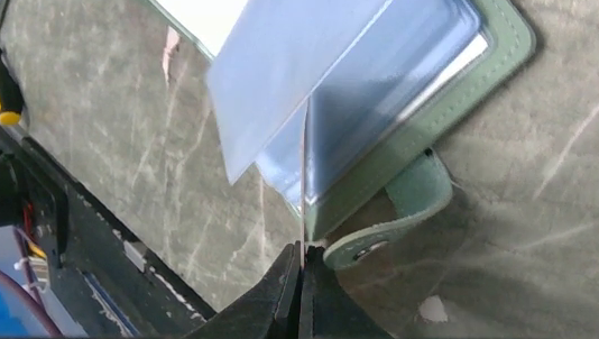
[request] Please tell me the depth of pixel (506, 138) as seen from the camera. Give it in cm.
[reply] approx. 13 centimetres
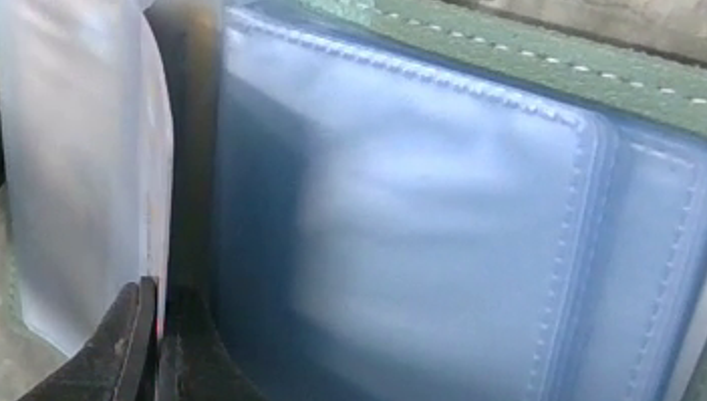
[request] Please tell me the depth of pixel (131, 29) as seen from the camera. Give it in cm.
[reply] approx. 15 centimetres
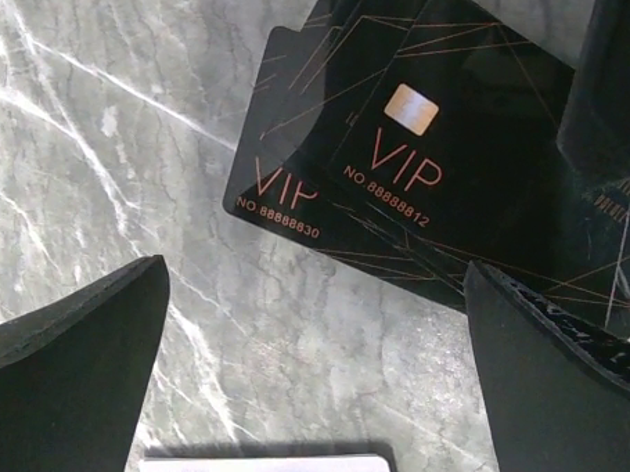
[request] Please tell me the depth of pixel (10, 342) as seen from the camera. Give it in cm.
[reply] approx. 9 centimetres
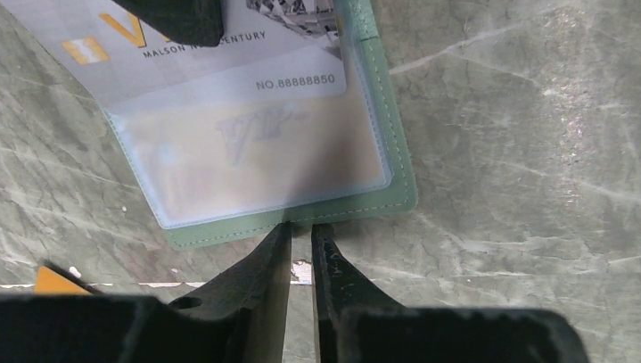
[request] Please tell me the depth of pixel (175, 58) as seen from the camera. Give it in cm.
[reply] approx. 12 centimetres
